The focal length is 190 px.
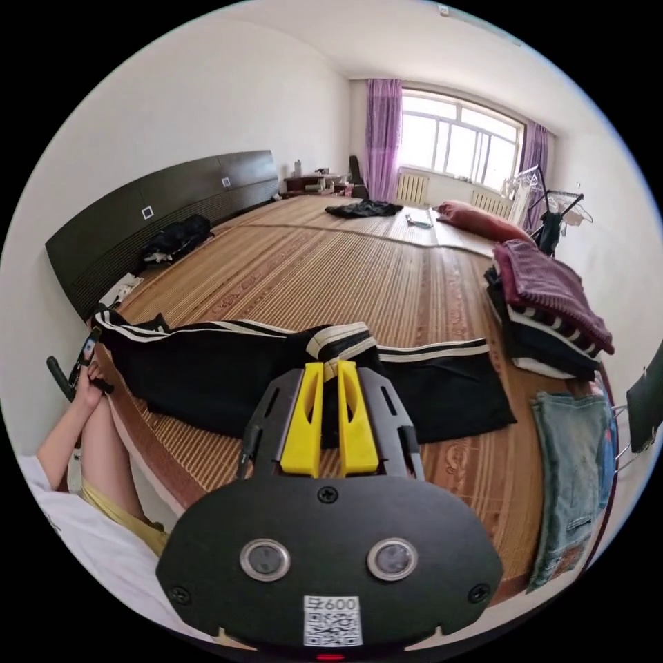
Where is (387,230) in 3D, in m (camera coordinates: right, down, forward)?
(0.304, -0.580, 0.923)

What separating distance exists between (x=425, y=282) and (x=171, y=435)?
806mm

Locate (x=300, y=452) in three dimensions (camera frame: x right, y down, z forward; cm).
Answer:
(-1.1, 4.0, 6.1)

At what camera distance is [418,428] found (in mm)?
286

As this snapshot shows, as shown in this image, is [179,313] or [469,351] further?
[179,313]

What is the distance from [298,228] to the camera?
952 mm

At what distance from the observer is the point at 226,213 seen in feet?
4.701

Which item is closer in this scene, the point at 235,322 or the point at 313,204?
the point at 235,322

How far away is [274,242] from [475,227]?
1230 mm

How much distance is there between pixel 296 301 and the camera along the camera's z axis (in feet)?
1.778

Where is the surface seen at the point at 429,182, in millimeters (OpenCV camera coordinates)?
(2021, -3157, 2860)

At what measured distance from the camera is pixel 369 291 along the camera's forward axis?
0.560 meters

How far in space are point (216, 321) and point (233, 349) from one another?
108 mm

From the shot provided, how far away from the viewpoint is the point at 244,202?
1562 millimetres

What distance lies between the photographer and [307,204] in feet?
4.666

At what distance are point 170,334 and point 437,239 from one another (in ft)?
3.801

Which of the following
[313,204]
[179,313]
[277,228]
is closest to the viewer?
[179,313]

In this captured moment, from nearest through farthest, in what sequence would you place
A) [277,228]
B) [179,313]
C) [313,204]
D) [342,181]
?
[179,313] < [277,228] < [313,204] < [342,181]

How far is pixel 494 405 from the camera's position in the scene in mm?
279

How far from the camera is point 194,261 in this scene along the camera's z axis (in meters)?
0.796

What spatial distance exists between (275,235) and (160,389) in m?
0.869

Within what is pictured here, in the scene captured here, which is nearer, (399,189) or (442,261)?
(442,261)

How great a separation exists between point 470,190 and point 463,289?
424.7 cm
